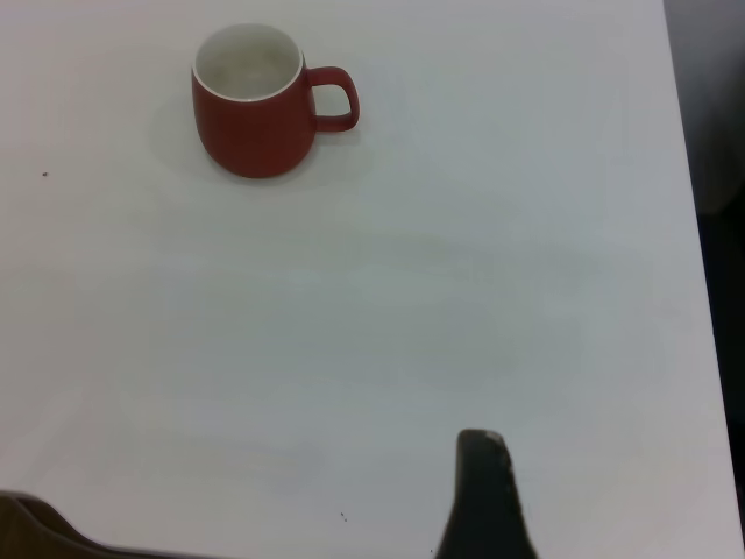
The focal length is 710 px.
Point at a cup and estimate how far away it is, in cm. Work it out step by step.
Location: (253, 103)
Edges: (221, 30), (306, 155)
Span in the image = √((306 - 221)² + (155 - 30)²) = 151 px
Physical span ≈ 11.2 cm
Distance = focal length × physical span / span in the image = 710 × 11.2 / 151 = 52.7 cm
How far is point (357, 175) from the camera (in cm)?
58.3
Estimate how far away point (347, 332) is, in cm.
51.5
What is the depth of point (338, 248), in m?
0.548
